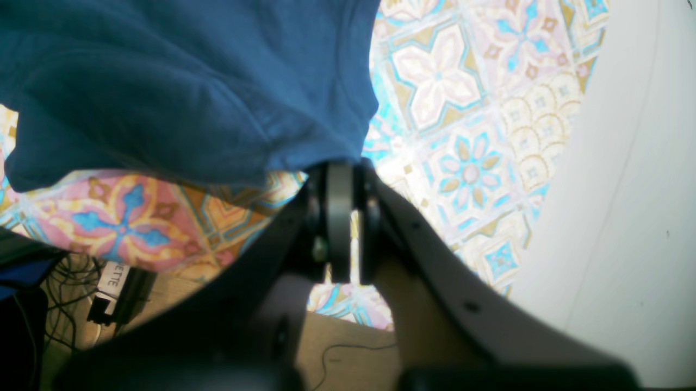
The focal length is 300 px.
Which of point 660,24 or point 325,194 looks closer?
point 325,194

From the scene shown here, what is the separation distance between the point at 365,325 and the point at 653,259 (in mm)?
335

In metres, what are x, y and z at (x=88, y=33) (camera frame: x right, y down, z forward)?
(-0.150, -0.094, 0.169)

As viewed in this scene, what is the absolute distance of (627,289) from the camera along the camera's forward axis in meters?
0.320

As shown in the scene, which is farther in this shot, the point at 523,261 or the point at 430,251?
the point at 523,261

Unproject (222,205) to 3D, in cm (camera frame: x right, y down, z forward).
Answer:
(-9.5, 0.7, 22.4)

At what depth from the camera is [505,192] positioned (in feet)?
0.900

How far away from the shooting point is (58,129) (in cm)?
17.1

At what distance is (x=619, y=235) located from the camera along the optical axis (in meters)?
0.310

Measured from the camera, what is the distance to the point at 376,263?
98 mm

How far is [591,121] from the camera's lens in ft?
0.946

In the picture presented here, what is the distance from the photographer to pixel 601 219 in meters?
0.302

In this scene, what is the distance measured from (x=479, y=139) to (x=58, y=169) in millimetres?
304

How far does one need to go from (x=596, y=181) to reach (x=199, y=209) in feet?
1.209

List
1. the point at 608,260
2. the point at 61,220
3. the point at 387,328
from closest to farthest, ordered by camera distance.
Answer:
1. the point at 61,220
2. the point at 387,328
3. the point at 608,260

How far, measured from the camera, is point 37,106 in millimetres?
167

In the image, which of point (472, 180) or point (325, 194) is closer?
point (325, 194)

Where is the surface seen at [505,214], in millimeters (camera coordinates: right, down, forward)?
(146, 17, 276)

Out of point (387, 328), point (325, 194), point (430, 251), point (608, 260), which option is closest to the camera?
point (430, 251)

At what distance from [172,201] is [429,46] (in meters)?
0.236

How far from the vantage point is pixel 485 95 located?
26.2cm

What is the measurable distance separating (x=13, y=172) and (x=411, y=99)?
0.267 m

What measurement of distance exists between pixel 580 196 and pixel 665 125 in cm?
13.2
